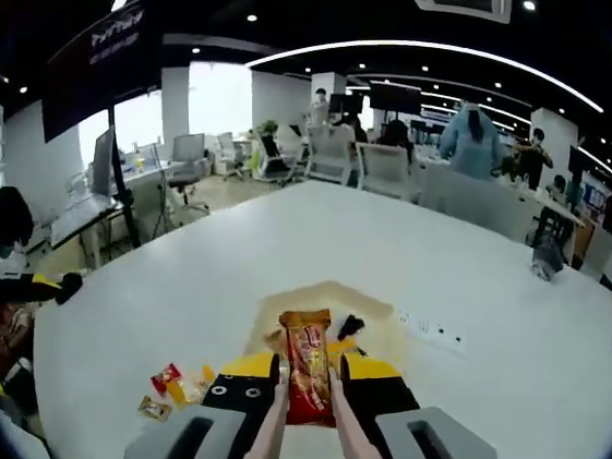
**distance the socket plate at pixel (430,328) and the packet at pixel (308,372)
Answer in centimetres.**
Looks like 28.3 cm.

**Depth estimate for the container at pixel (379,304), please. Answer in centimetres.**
31.8 cm from the camera.

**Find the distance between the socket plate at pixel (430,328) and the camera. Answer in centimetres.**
Around 30.2 cm.

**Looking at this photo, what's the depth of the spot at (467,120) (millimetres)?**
1085 mm.

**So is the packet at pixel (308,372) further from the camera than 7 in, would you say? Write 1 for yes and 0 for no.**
0

